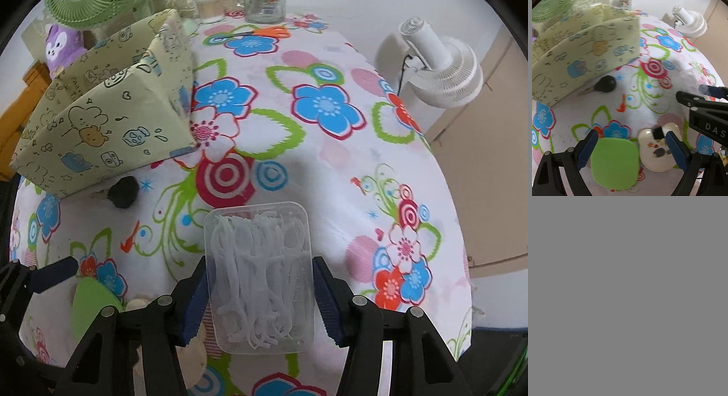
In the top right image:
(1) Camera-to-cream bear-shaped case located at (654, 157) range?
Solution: That's 114 mm.
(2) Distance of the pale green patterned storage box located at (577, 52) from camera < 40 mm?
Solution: No
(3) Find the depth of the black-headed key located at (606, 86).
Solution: Its depth is about 151 mm.
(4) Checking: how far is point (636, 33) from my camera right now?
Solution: The camera is 110 mm from point (636, 33).
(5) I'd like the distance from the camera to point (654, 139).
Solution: About 124 mm.
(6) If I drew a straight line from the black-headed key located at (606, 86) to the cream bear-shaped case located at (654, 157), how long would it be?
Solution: That's roughly 137 mm.
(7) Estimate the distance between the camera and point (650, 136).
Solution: Close to 126 mm.
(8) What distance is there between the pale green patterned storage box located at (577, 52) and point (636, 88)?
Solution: Approximately 108 mm.
